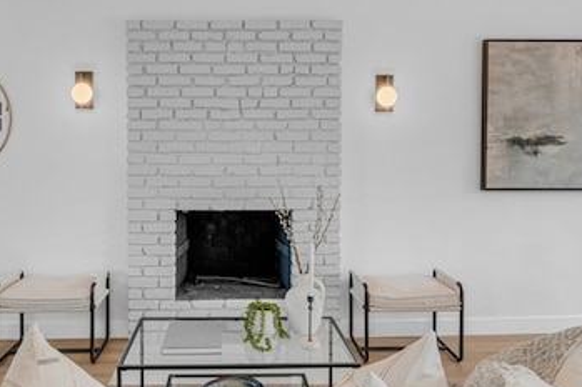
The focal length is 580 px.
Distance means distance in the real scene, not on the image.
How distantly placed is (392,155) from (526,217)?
0.99 metres

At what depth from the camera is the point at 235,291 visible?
3876 mm

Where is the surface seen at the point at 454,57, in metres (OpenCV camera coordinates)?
(1.05, -0.89, 3.84)

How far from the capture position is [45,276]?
11.9 ft

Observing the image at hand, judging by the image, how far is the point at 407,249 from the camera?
12.9ft

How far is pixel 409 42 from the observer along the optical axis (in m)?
3.80

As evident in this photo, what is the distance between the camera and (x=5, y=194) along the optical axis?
3.57 m

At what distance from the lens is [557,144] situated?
3.97 meters

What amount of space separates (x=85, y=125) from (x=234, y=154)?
3.15 ft

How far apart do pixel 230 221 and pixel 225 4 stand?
4.74ft

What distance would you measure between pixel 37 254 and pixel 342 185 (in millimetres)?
2008

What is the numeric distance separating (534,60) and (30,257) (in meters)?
3.48

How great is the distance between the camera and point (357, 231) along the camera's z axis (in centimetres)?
388

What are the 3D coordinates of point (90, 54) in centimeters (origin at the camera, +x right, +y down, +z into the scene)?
(-127, -88, 354)

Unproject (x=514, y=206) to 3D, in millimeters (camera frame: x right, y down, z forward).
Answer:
(1457, 71, 4021)

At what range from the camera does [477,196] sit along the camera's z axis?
13.1ft

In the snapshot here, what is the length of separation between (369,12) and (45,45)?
81.8 inches

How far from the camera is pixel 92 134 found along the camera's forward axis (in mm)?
3588
